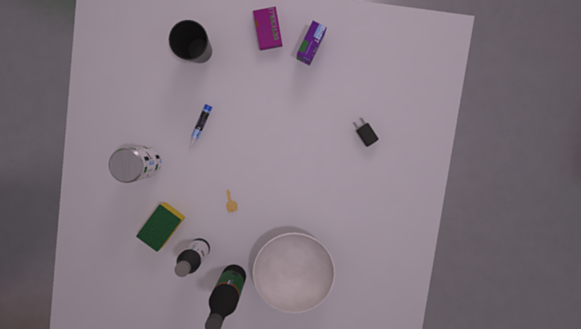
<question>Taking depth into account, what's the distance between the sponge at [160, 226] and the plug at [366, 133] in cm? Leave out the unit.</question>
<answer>52.4</answer>
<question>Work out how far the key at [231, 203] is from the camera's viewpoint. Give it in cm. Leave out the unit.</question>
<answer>85.9</answer>
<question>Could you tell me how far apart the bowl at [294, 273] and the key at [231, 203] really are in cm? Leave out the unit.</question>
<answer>22.8</answer>
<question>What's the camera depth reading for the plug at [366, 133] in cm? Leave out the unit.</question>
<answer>82.4</answer>
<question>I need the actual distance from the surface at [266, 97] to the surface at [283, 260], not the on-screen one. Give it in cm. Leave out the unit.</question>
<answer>39.3</answer>
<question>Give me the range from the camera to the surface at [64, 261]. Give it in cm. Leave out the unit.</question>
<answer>87.7</answer>
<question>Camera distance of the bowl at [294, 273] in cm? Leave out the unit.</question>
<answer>87.1</answer>
